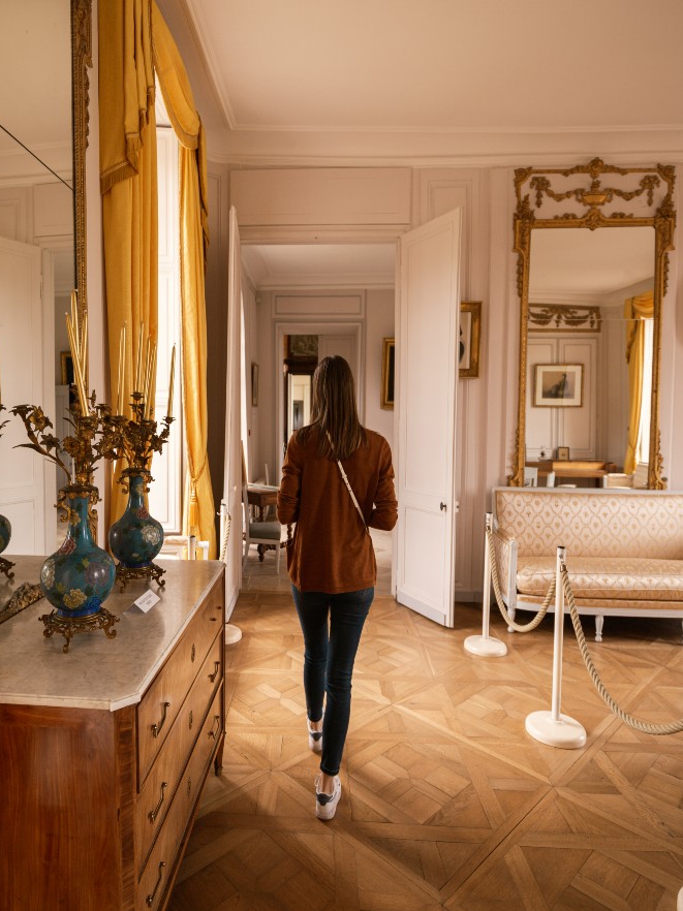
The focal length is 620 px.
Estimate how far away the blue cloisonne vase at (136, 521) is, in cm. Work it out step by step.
Endpoints: (148, 473), (118, 562)
Real size ≈ 28.9 cm
Apparent size = sqrt((148 - 118)^2 + (562 - 473)^2) = 94 px
Depth = focal length * real size / apparent size = 620 * 28.9 / 94 = 190.6 cm
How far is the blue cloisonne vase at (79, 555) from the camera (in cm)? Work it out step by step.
Endpoints: (76, 486), (76, 617)
Real size ≈ 30.2 cm
Apparent size = 617 - 486 = 131 px
Depth = focal length * real size / apparent size = 620 * 30.2 / 131 = 142.9 cm
